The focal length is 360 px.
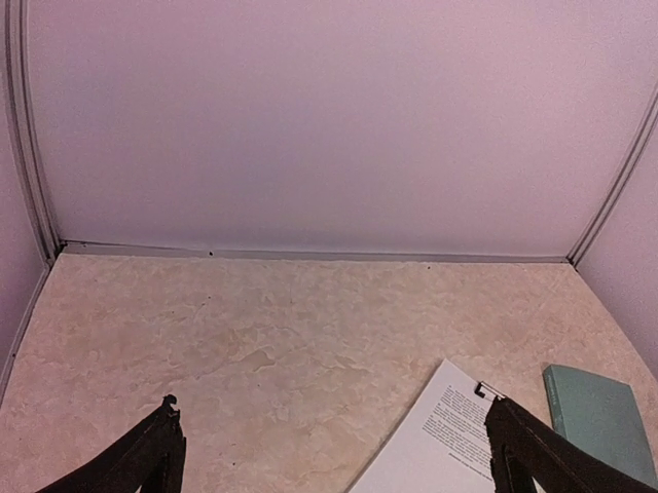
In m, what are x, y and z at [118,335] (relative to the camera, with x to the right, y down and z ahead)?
(-0.276, 0.115, 0.411)

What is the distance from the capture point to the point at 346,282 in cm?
57.9

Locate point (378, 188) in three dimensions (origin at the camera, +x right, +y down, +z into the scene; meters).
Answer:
(0.079, -0.096, 0.588)

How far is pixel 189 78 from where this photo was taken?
41.7cm

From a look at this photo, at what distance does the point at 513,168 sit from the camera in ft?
2.011

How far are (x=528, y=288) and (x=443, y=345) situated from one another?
0.295 metres

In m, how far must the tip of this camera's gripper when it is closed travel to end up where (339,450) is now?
0.318

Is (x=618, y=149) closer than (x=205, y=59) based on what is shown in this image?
No

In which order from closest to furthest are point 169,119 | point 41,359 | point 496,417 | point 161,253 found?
point 496,417 → point 41,359 → point 169,119 → point 161,253

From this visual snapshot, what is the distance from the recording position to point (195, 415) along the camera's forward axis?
35.8 cm

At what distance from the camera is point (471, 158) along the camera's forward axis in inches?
22.96

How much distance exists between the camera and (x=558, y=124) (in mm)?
566

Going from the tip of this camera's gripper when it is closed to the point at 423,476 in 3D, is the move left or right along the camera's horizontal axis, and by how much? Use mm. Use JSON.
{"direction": "right", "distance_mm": 102}

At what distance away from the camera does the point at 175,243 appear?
0.577 m

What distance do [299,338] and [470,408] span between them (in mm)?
248

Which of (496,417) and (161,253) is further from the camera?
(161,253)

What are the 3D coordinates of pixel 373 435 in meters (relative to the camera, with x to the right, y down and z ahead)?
(0.050, 0.218, 0.381)

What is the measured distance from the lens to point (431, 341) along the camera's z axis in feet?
1.691

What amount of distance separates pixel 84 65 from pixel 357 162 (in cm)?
42.5

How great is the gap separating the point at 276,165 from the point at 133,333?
1.023 feet

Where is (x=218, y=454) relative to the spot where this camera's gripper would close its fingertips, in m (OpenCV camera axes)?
(-0.119, 0.167, 0.234)

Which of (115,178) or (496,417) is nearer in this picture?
(496,417)

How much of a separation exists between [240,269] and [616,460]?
2.218 ft

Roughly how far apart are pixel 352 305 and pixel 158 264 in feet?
1.004

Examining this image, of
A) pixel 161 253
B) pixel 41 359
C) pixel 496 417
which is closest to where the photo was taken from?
pixel 496 417

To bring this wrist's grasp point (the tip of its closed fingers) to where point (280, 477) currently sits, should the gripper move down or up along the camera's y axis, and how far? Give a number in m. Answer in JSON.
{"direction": "down", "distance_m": 0.187}

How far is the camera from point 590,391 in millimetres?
470
